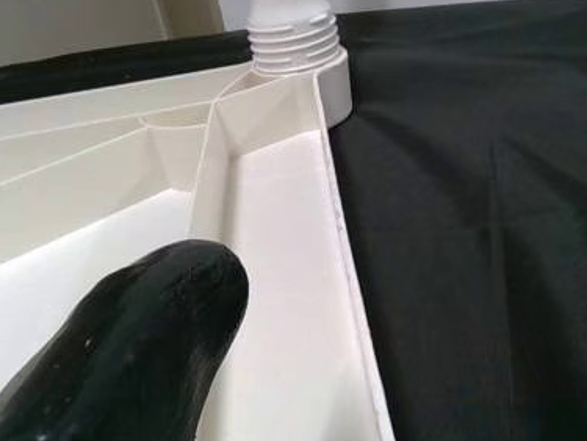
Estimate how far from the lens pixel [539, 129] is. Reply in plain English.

The distance from the camera to pixel [539, 129] is 29.7 centimetres.

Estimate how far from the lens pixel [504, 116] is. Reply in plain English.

The distance from the camera to pixel [504, 116] is 31.8 centimetres.

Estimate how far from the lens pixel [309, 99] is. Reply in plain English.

The distance from the camera to pixel [309, 99] is 32.7 centimetres.

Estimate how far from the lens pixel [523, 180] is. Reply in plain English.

The distance from the camera to pixel [523, 180] is 25.7 centimetres.

